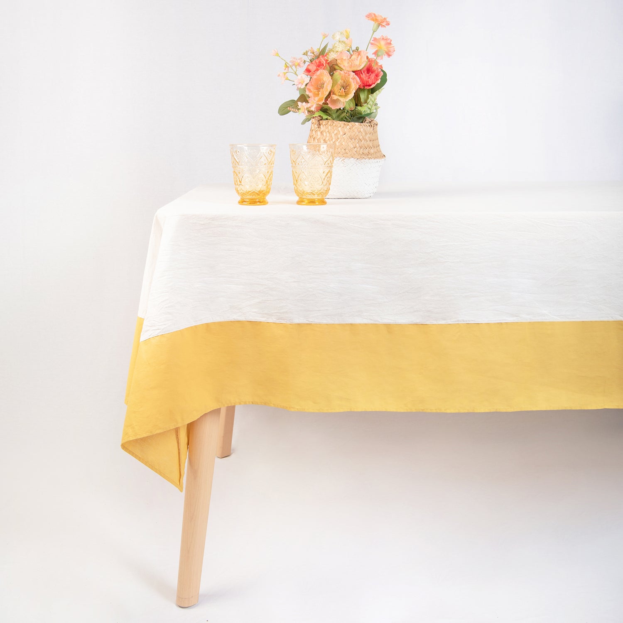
Q1. From the image, estimate how long the woven basket @ (351, 156) really is. (in m) Just the number.
A1. 0.16

Q2. From the image, estimate how long the drinking glass @ (311, 171) really is. (in m) Just the number.
A2. 0.11

Q3. From the image, estimate how long the peach flower @ (342, 88) really is. (in m) Just the number.
A3. 0.08

Q4. How wide does the hand have to open to take the drinking glass @ (311, 171) in m? Just the number.
A4. 0.07

Q5. What's the camera's distance to the drinking glass @ (311, 171) in m? Just the number.
A5. 1.67

Q6. What's the length of the vector from the woven basket @ (351, 156) to the wooden table leg @ (196, 506) in m? Just the number.
A6. 0.74

